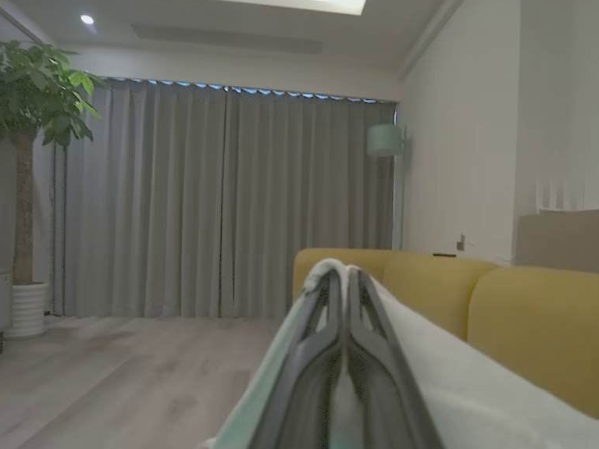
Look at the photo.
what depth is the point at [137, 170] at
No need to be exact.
343 cm

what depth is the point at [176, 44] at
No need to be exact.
342 cm

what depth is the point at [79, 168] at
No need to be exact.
341 cm

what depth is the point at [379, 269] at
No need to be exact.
255 cm

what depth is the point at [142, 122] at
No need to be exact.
346 cm

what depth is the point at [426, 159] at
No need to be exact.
278 cm

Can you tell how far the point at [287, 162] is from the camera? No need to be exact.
351 cm

